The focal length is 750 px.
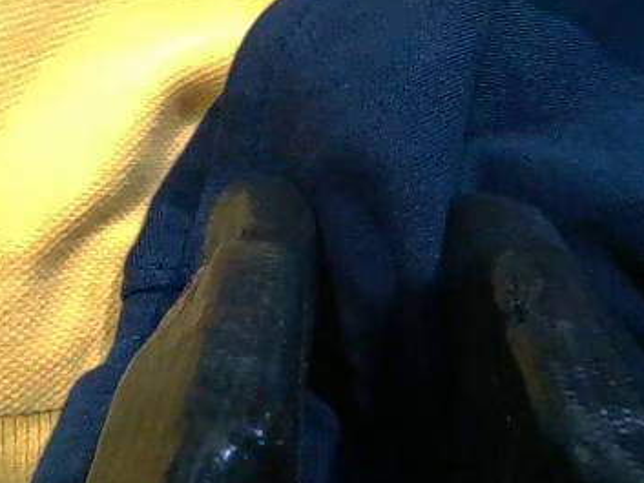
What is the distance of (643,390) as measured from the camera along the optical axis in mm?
62

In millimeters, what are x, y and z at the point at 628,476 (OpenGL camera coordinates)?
(23, -18, -57)

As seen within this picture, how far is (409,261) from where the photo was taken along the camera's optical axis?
3.64 inches

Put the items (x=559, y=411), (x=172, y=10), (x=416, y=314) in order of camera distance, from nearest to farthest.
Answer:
(x=559, y=411) < (x=416, y=314) < (x=172, y=10)

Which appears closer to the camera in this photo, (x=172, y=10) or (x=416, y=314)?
(x=416, y=314)

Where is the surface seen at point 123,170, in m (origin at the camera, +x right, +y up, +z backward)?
(-0.031, 0.011, -0.114)

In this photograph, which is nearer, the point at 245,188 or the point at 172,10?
the point at 245,188

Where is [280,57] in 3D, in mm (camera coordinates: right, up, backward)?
(-6, 26, -103)

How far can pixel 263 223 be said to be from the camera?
84 mm

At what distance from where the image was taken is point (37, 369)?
11.0 cm

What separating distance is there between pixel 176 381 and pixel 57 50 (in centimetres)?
7.3

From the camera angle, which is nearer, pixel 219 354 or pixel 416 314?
pixel 219 354

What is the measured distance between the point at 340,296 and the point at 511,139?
36 mm

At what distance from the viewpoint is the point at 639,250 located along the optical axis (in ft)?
0.321

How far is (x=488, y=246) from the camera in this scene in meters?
0.081

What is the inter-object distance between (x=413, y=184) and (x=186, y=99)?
4.5 cm

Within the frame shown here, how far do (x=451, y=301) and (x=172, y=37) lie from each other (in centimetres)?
6.9

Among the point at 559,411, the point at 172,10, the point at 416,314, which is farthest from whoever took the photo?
the point at 172,10

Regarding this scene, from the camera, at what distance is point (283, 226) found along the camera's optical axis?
8.4cm

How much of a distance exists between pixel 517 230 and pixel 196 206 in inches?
1.89

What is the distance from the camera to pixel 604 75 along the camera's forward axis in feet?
0.363

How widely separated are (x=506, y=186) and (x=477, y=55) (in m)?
0.019

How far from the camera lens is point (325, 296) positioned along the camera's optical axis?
0.309 ft
